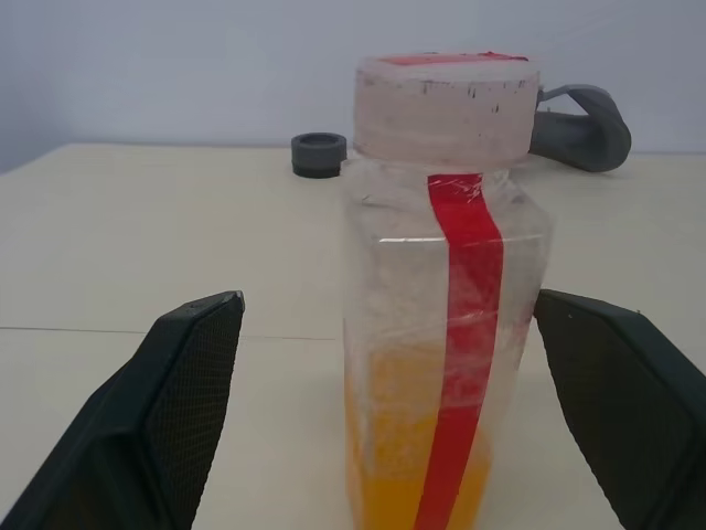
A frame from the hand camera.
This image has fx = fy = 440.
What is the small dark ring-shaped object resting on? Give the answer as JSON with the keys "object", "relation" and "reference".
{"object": "small dark ring-shaped object", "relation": "on", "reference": "cream-coloured surface"}
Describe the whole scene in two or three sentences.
A clear, squarish bottle with a pale lid and a strip of red tape stands on a cream-coloured surface, with some orange colour in its lower part. Two dark gripper fingers are on either side of it. Behind it are a small dark ring-shaped object and a grey looped piece, with a plain pale wall at the back.
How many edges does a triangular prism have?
Nine edges
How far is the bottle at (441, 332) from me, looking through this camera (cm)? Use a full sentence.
The distance from the camera to the bottle at (441, 332) is 9.6 cm.
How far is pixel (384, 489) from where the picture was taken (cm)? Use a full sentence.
Pixel (384, 489) lies at roughly 12.6 cm from the camera.
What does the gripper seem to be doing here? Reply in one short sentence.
It seems to be reaching around a clear bottle to grasp it.
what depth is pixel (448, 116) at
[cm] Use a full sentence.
Pixel (448, 116) appears at a camera distance of 7.8 cm.
